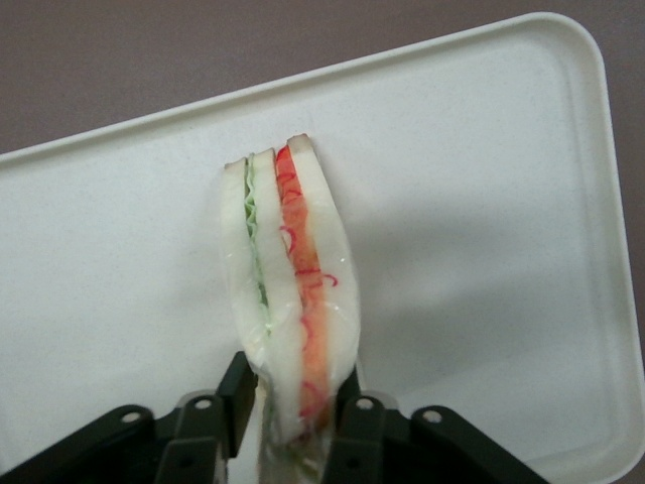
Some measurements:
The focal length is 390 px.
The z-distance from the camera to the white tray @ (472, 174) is 0.209 m.
